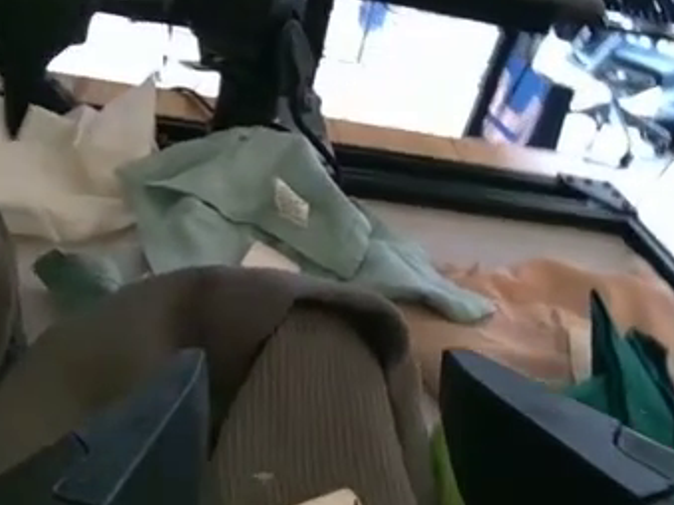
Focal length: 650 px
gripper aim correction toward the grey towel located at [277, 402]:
left 1 cm, down 8 cm
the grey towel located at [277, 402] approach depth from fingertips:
12 cm
